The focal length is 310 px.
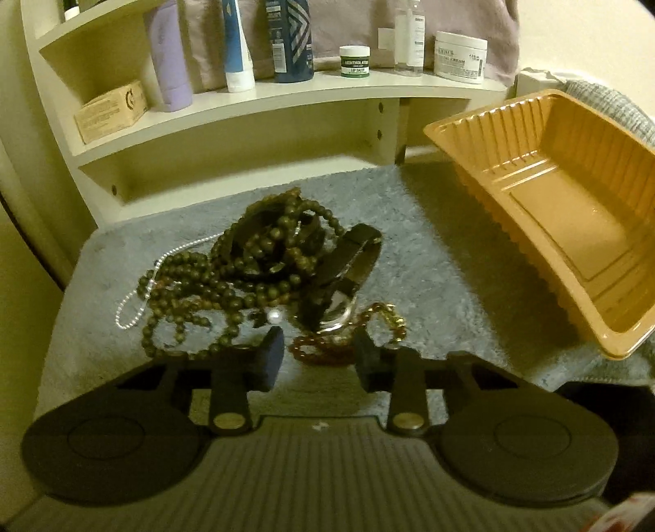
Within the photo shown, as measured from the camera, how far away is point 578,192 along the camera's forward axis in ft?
0.798

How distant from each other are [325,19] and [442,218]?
237mm

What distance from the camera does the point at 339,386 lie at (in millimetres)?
154

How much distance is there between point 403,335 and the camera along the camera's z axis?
0.564ft

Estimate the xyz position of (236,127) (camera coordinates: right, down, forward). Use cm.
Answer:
(-9.8, -15.6, 32.5)

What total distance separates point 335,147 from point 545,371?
0.319 meters

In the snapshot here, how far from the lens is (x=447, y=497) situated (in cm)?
3.6

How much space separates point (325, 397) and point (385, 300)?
74mm

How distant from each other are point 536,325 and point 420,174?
0.190m

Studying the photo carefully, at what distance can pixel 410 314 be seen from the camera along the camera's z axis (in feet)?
0.600

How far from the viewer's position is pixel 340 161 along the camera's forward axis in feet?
1.087

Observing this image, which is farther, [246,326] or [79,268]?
[79,268]

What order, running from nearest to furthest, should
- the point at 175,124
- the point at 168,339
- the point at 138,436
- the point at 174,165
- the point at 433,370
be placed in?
the point at 138,436
the point at 433,370
the point at 168,339
the point at 175,124
the point at 174,165

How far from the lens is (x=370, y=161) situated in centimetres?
32.7

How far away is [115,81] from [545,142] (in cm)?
50.4

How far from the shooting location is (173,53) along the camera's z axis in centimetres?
19.8

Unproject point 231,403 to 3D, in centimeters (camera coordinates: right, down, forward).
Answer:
(-2.1, 3.5, 6.6)

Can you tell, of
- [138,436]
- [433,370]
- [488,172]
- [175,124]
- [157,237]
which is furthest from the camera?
[488,172]

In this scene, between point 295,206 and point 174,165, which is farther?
point 174,165

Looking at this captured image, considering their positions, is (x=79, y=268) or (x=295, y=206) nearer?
(x=295, y=206)

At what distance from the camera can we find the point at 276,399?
0.150m

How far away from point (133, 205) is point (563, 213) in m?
0.467

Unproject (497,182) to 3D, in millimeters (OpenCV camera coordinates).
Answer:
(187, -83, 276)
